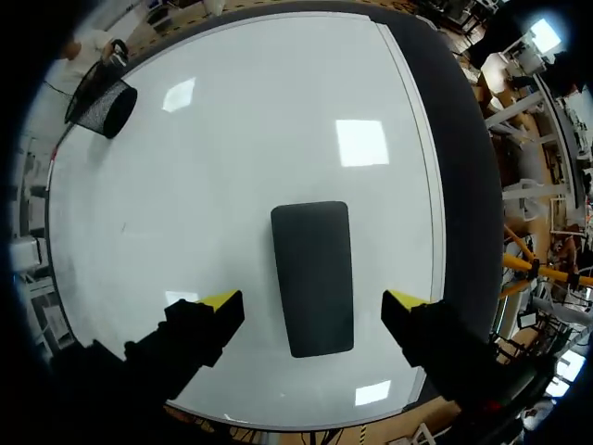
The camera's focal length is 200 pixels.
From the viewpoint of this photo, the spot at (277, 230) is 12 cm away.
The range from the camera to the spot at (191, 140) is 15 cm.
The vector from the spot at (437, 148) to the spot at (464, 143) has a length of 5 cm.
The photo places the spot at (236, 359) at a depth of 16 cm.
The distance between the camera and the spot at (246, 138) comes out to 15 cm.
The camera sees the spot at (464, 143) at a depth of 16 cm.
